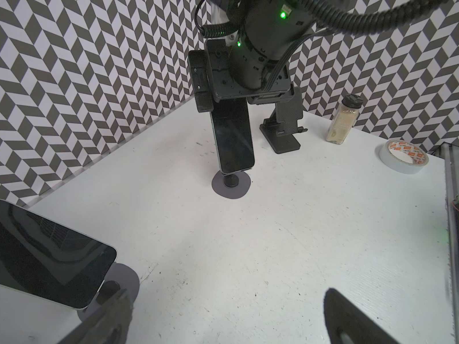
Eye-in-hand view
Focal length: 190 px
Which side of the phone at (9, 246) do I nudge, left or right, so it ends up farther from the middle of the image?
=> Right
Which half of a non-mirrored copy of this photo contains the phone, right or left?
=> Left
